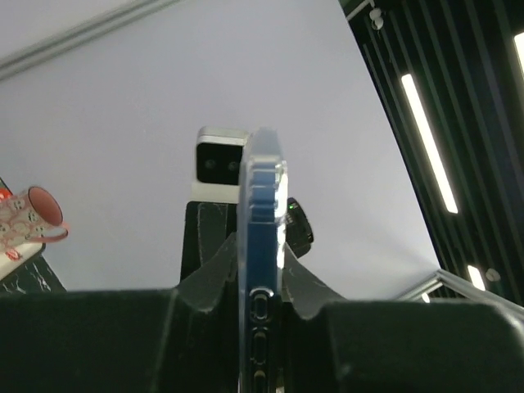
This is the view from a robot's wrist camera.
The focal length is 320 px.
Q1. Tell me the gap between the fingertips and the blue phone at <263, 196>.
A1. 67 mm

